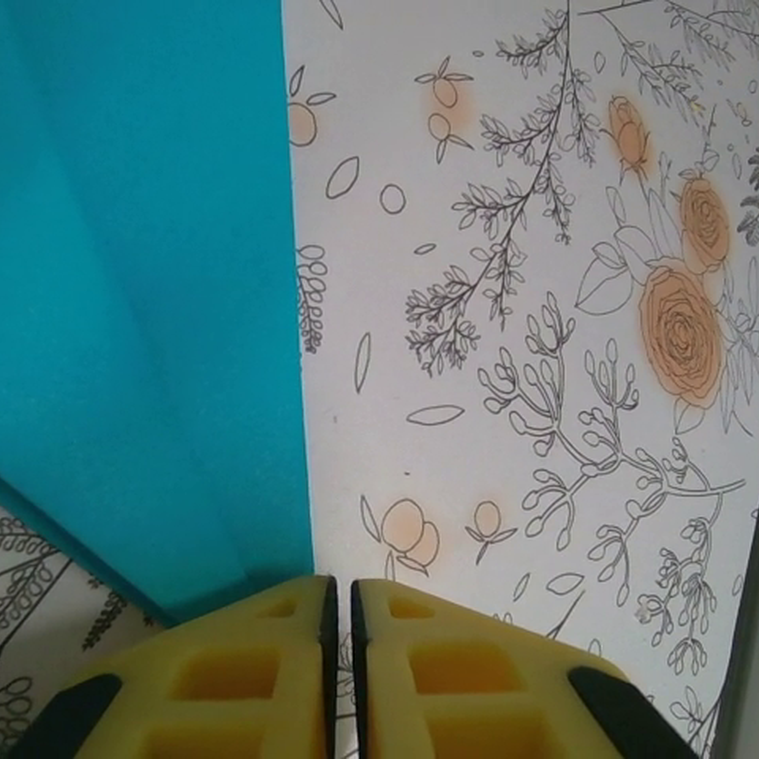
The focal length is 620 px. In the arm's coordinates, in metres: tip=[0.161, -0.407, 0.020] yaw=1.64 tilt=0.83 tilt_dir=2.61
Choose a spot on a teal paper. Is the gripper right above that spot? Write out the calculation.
Teal paper: at (86, 324)
Where the gripper would land: (329, 602)
Offset right in the picture ~ -0.039 m
Offset up in the picture ~ 0.039 m
Picture right, in the arm's axes = (cos(yaw), sin(yaw)) = (cos(1.64), sin(1.64)) = (-0.069, 0.998)
Picture up, in the arm's axes = (-sin(yaw), cos(yaw)) = (-0.998, -0.069)
Move = offset right * picture right + offset up * picture up = -0.039 * (-0.069, 0.998) + 0.039 * (-0.998, -0.069) = (-0.036, -0.042) m
New position = tip + move = (0.161, -0.407) + (-0.036, -0.042) = (0.125, -0.449) m
Distance to move = sqrt((-0.036)**2 + (-0.042)**2) = 0.055 m
Lined up (within 0.02 m)? 0.055 >= 0.02, so no
